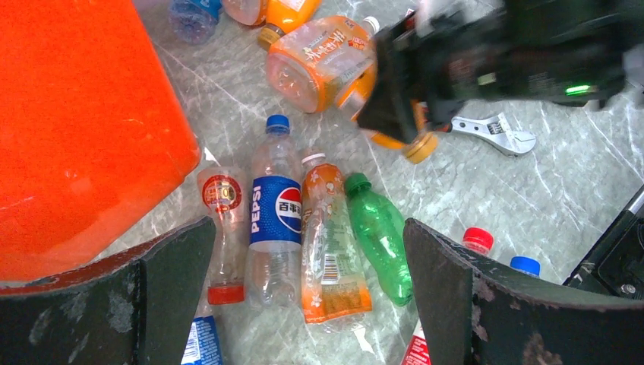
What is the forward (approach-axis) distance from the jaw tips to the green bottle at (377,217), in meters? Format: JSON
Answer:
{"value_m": 0.124}
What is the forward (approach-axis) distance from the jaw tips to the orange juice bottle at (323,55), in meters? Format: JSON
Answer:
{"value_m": 0.347}
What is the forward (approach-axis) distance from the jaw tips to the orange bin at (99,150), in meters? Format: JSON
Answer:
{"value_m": 0.116}
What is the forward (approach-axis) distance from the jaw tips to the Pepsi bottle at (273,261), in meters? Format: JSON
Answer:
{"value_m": 0.072}
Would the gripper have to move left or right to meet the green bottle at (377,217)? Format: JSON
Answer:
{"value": "right"}
